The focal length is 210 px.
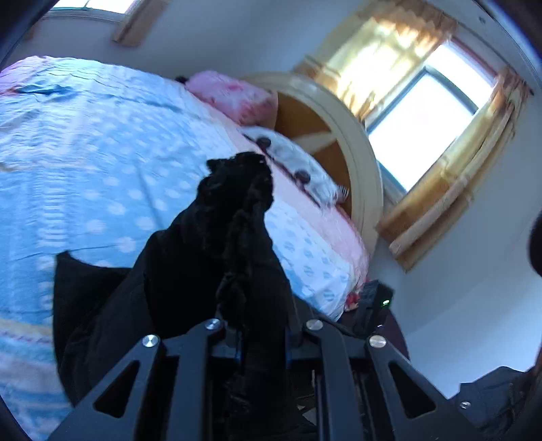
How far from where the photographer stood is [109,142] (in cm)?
34.1

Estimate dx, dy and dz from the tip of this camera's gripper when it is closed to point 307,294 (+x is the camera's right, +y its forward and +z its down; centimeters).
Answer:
(8.8, 27.7, 9.6)

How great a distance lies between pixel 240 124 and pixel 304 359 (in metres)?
1.256

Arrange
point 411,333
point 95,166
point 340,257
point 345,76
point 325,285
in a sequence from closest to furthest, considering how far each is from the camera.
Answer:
point 95,166 < point 325,285 < point 340,257 < point 411,333 < point 345,76

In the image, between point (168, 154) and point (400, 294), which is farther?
point (400, 294)

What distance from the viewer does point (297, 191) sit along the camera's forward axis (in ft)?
2.897

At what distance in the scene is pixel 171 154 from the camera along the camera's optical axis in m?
0.465

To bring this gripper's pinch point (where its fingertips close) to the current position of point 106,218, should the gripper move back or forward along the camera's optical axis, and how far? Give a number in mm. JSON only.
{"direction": "forward", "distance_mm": 120}

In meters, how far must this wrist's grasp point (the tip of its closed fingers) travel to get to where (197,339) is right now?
0.068

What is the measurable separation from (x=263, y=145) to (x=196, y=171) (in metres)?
0.588

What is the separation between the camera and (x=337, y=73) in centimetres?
110.0

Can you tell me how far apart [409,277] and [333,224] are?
0.601 m

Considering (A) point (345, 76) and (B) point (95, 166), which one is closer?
(B) point (95, 166)

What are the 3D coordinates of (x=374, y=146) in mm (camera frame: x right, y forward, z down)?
(721, 1137, -555)

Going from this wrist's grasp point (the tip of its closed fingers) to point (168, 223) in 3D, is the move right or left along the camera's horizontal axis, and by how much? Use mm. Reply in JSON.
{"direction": "left", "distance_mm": 165}

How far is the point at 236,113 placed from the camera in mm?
1076

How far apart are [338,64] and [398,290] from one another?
1578 mm

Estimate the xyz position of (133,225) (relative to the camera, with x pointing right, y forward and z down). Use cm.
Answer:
(-20.7, 28.0, -0.9)

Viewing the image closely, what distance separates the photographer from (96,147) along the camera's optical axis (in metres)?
0.308

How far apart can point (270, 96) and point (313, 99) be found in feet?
0.972

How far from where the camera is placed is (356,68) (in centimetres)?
101.4

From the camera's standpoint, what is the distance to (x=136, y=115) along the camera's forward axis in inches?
18.88

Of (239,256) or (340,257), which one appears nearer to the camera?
(239,256)

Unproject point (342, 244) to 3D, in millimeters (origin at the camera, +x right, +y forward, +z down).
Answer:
(269, 679, 47)

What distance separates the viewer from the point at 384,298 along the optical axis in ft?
0.731

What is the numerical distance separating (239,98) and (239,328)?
131.3cm

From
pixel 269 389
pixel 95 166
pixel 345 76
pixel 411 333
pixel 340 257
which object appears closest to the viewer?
pixel 269 389
